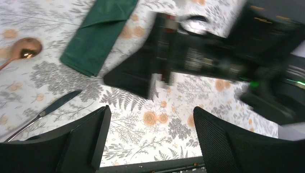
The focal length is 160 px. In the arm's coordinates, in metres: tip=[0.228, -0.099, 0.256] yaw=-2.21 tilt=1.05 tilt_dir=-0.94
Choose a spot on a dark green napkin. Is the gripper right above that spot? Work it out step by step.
Dark green napkin: pixel (97, 36)
Going straight down, the gripper lands at: (105, 105)
Error right in the image: about -0.028 m
Error up in the image: about 0.160 m
Image right, in the arm's axes = (cos(yaw), sin(yaw)) = (cos(-2.21), sin(-2.21)) = (-0.597, -0.803)
Image up, in the arm's axes = (-sin(yaw), cos(yaw)) = (0.803, -0.597)
Move = error right * image right + error up * image up = -0.028 * (-0.597, -0.803) + 0.160 * (0.803, -0.597) = (0.145, -0.073) m
New position = tip + move = (0.228, -0.099) + (0.145, -0.073) = (0.373, -0.172) m
Distance to move = sqrt(0.145^2 + (-0.073)^2) = 0.162 m
Lined up (within 0.02 m)? 0.162 >= 0.02, so no
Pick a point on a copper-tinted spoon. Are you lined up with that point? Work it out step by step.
Copper-tinted spoon: pixel (21, 48)
Going straight down, the gripper lands at: (105, 105)
Error right in the image: about -0.165 m
Error up in the image: about 0.110 m
Image right, in the arm's axes = (cos(yaw), sin(yaw)) = (cos(-2.21), sin(-2.21)) = (-0.597, -0.803)
Image up, in the arm's axes = (-sin(yaw), cos(yaw)) = (0.803, -0.597)
Move = error right * image right + error up * image up = -0.165 * (-0.597, -0.803) + 0.110 * (0.803, -0.597) = (0.187, 0.067) m
New position = tip + move = (0.228, -0.099) + (0.187, 0.067) = (0.415, -0.032) m
Distance to move = sqrt(0.187^2 + 0.067^2) = 0.199 m
Lined up (within 0.02 m)? 0.199 >= 0.02, so no
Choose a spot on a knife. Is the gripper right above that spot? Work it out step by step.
Knife: pixel (53, 106)
Going straight down, the gripper lands at: (105, 105)
Error right in the image: about -0.105 m
Error up in the image: about -0.002 m
Image right, in the arm's axes = (cos(yaw), sin(yaw)) = (cos(-2.21), sin(-2.21)) = (-0.597, -0.803)
Image up, in the arm's axes = (-sin(yaw), cos(yaw)) = (0.803, -0.597)
Move = error right * image right + error up * image up = -0.105 * (-0.597, -0.803) + (-0.002) * (0.803, -0.597) = (0.061, 0.086) m
New position = tip + move = (0.228, -0.099) + (0.061, 0.086) = (0.289, -0.013) m
Distance to move = sqrt(0.061^2 + 0.086^2) = 0.105 m
Lined up (within 0.02 m)? 0.105 >= 0.02, so no
